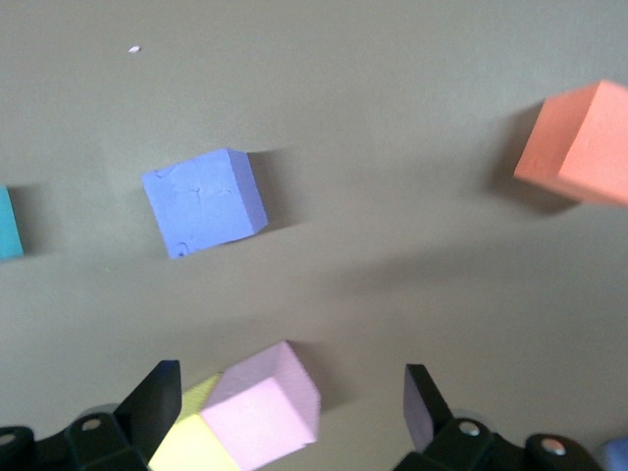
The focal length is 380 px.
Verify: the spot at (69,222) has smaller depth from the camera than the pink cube located at (262,404). -> no
Tell me if the spot at (443,68) is nearer to the camera than 10 centimetres. -> no
From the camera's point of view, is the spot at (14,220) or the spot at (75,447) farther away? -> the spot at (14,220)
Camera-to-spot at (122,234) range? (in centimeters) -> 31.8 centimetres
